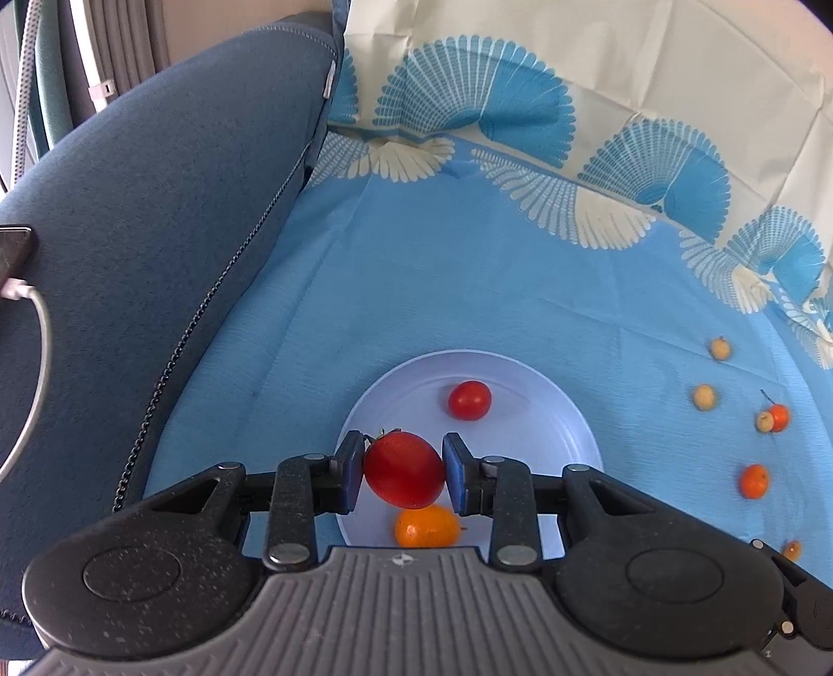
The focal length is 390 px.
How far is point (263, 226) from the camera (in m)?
0.34
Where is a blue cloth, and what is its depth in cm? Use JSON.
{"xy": [380, 273], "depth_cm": 35.0}
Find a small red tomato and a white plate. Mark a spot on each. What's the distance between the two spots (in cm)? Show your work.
Small red tomato: pixel (469, 400), depth ≈ 27.2 cm
White plate: pixel (533, 423), depth ≈ 28.9 cm
Offset in the image plane ≈ 5.9 cm
Depth offset = 28.9 - 27.2 = 1.7 cm
Straight-line distance = √(offset in the image plane² + depth offset²) = √(5.9² + 1.7²) = 6.1 cm
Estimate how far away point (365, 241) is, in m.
0.37
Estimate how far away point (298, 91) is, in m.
0.34
